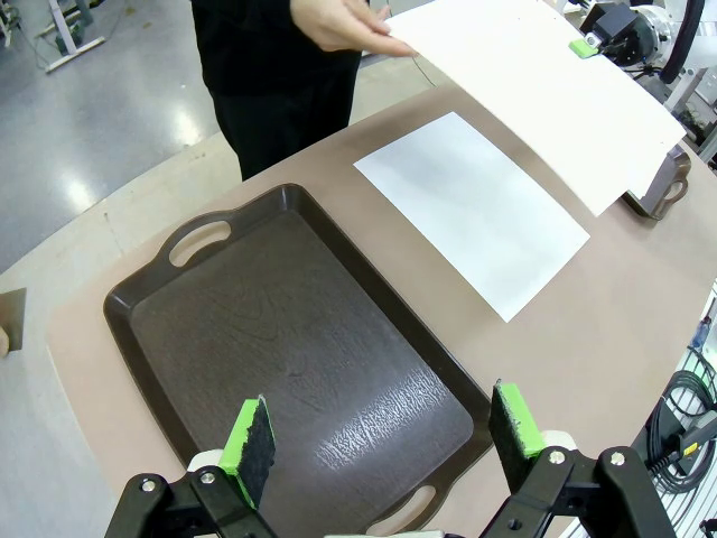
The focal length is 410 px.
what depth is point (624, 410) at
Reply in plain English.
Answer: In camera coordinates, point (624, 410) has a depth of 42.4 centimeters.
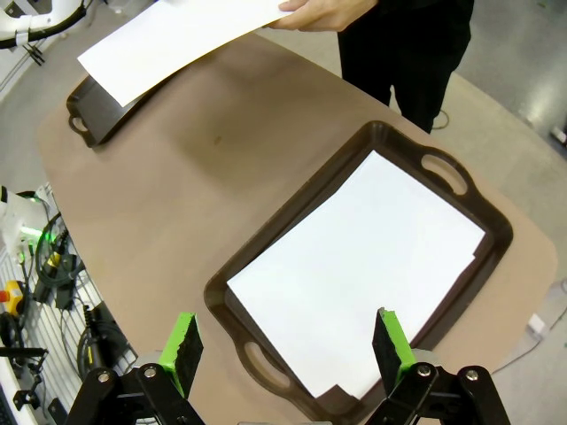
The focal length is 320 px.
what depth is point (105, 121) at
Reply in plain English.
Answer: In camera coordinates, point (105, 121) has a depth of 65.0 centimeters.
